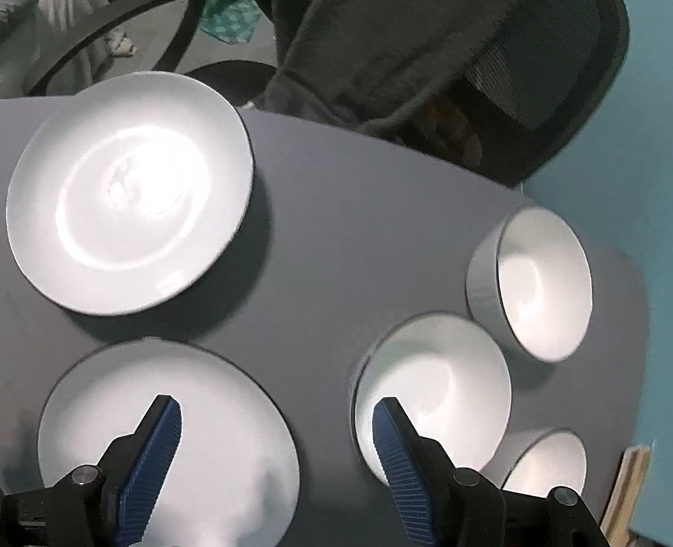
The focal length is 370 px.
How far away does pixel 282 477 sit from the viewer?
8.04 inches

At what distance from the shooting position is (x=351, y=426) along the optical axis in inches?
9.48

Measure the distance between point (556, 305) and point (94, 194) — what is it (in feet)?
1.217

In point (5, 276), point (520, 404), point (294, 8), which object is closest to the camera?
point (5, 276)

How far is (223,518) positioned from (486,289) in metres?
0.245

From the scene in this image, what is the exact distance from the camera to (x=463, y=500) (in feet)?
0.211

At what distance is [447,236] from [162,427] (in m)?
0.254

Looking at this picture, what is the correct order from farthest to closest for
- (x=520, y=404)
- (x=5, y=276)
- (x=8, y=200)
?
(x=520, y=404), (x=5, y=276), (x=8, y=200)

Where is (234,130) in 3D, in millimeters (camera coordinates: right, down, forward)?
(-62, -93, 217)

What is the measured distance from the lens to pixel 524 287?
0.943 ft

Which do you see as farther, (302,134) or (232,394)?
(302,134)

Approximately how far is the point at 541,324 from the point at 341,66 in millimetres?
374

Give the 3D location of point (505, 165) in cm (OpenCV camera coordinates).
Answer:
(18.7, -11.9, 35.9)

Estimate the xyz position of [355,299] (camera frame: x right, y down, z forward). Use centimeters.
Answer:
(1.3, 1.8, 25.7)

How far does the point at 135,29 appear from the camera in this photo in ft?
3.118

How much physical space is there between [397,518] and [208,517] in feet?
0.478

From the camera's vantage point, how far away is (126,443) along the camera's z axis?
0.072 meters

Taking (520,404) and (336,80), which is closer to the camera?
(520,404)

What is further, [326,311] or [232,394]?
[326,311]

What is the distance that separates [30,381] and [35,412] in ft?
0.077

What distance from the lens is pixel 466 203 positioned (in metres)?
0.296

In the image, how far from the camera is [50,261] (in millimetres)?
183

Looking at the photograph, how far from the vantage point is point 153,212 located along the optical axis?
223 millimetres
